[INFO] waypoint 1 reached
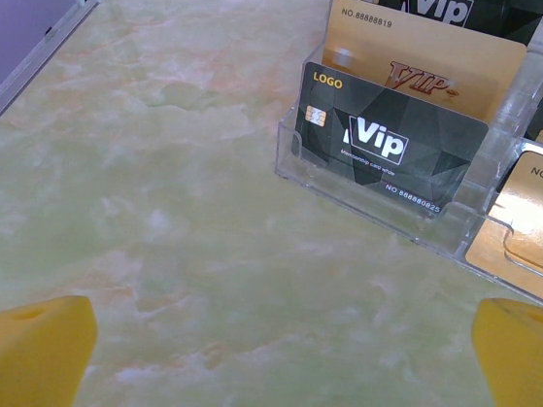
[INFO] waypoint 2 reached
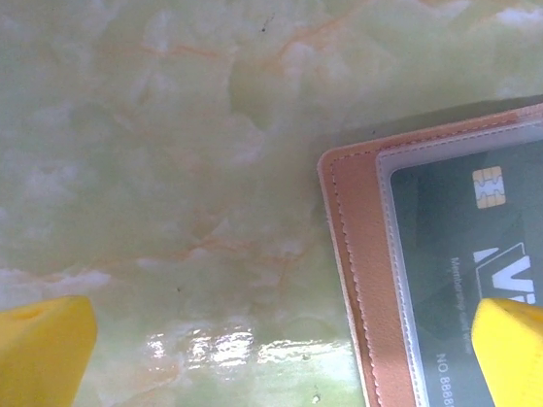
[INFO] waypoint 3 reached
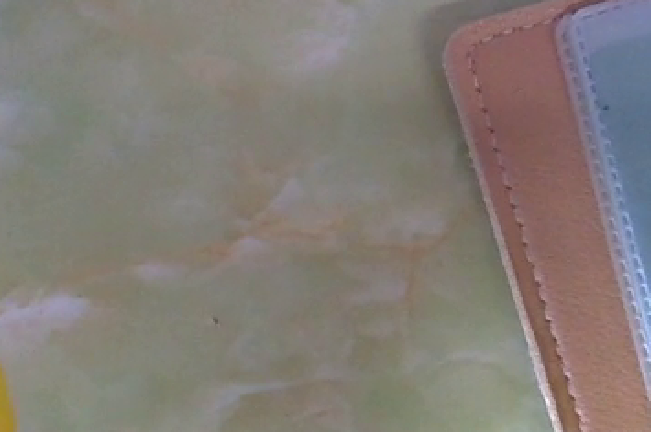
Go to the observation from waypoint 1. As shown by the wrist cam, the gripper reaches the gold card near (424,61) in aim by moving up.
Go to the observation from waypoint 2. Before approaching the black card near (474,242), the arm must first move two inches right and zero inches up.
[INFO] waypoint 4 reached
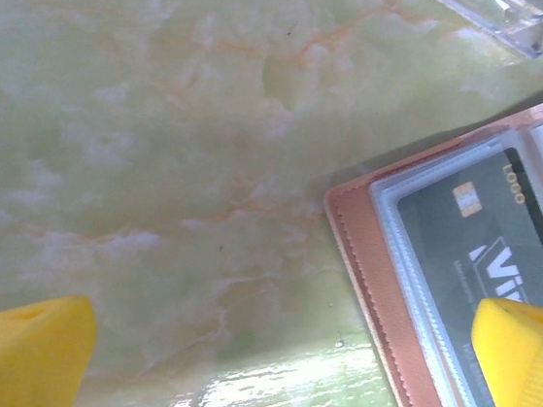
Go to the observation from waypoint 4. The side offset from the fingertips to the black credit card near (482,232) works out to three inches right.
